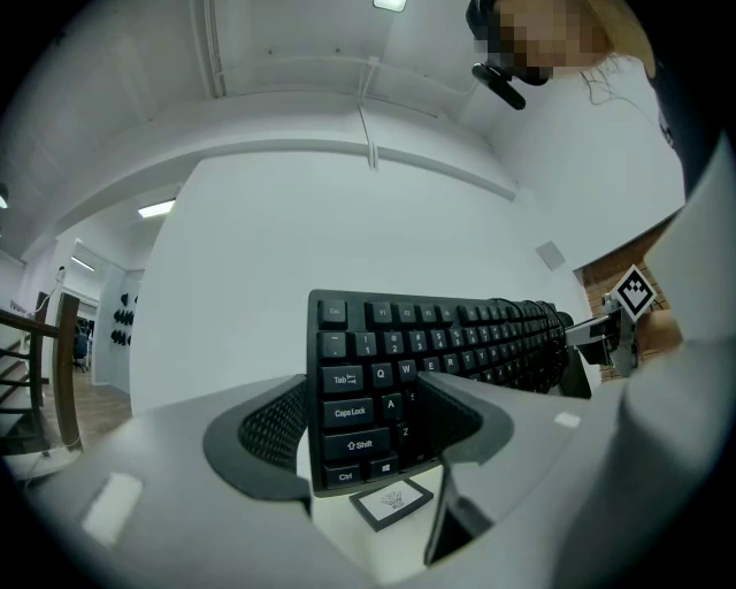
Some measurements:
Input: Tell which is farther away: the surface at (305, 143) or the surface at (462, 198).
Output: surface at (462, 198)
Input: between the surface at (488, 168) and the surface at (381, 209) which is further from camera
Output: surface at (488, 168)
Input: which of the surface at (286, 140) and the surface at (205, 312) does the camera see from farther away
Output: surface at (286, 140)
Input: I want to know how far the surface at (308, 145) is from the camera. (Unit: inches)
Output: 29.1
Input: How far apart are the surface at (305, 143) and the surface at (286, 140) in real space, point to point, in inches?
Output: 3.9
